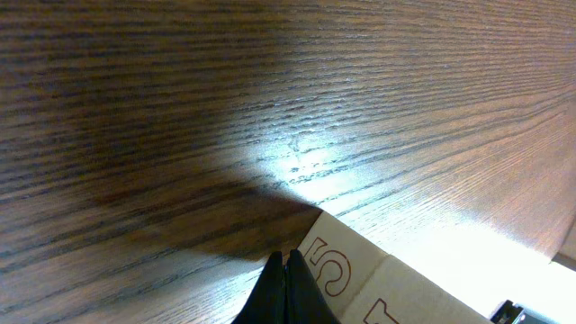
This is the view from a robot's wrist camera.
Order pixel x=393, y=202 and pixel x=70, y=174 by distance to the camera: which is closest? Pixel x=70, y=174
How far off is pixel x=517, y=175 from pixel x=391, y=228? ~17.4 cm
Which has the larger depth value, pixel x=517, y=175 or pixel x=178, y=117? Pixel x=517, y=175
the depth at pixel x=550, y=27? ~17.9 cm
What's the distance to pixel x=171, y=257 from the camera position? ~7.8 cm
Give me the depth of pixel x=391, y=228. ~14.5 cm
